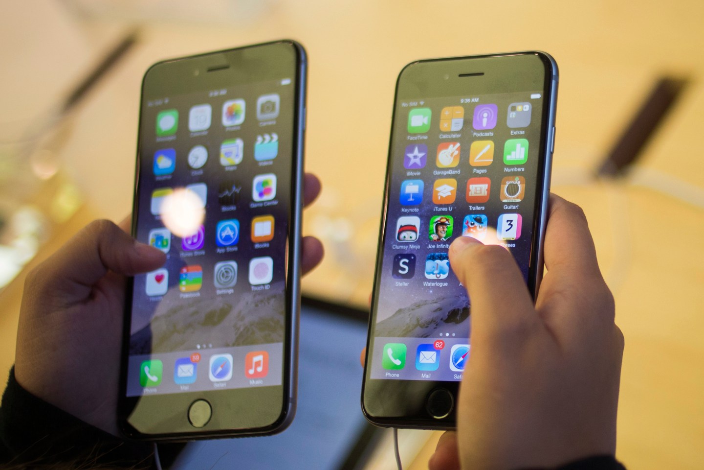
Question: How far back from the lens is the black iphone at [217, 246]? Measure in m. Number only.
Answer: 0.304

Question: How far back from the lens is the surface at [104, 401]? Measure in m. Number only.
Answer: 0.298

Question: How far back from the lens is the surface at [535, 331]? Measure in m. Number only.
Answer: 0.226

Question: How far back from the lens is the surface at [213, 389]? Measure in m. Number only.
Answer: 0.288

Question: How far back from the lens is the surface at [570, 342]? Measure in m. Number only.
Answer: 0.228

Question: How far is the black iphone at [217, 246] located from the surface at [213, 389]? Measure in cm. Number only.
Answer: 5.6

